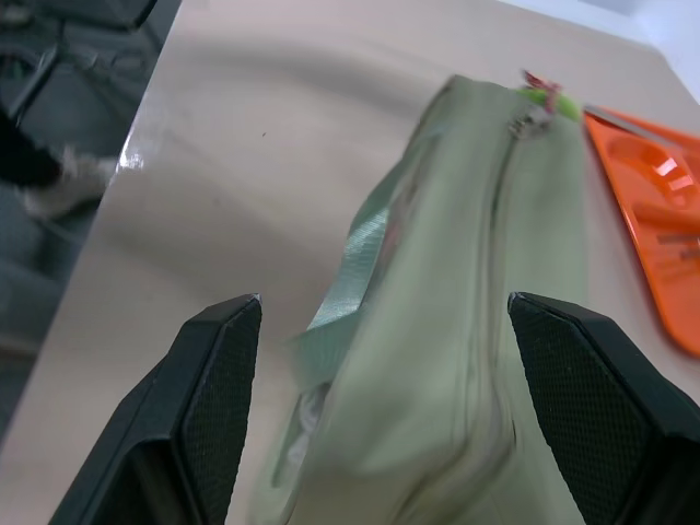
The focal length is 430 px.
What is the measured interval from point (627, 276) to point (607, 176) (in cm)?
14.8

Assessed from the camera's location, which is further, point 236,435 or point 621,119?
point 621,119

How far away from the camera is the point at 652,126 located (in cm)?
56.0

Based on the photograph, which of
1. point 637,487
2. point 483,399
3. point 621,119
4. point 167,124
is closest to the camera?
point 637,487

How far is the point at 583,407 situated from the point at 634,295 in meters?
0.392

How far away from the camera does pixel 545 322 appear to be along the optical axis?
0.289 ft

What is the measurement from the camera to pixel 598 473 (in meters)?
0.070

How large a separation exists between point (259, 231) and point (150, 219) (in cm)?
7.9

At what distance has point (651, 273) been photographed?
1.334ft

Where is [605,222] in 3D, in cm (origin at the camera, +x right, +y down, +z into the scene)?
(27.3, -4.2, 44.6)

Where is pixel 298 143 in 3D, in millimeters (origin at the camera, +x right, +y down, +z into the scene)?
(-42, -109, 393)

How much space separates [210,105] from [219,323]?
0.364m

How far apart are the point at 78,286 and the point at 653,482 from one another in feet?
0.979

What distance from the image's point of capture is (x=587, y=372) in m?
0.073

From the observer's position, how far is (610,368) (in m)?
0.069

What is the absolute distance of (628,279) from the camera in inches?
15.93

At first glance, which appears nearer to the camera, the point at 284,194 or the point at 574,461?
the point at 574,461

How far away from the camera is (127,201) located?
31.5 centimetres

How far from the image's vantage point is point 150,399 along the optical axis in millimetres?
63

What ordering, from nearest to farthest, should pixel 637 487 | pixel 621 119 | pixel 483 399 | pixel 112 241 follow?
1. pixel 637 487
2. pixel 483 399
3. pixel 112 241
4. pixel 621 119

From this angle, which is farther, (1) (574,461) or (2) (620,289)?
(2) (620,289)

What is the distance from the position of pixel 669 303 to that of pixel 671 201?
0.183 m

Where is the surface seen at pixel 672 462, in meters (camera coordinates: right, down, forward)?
(0.045, 0.027, 0.059)
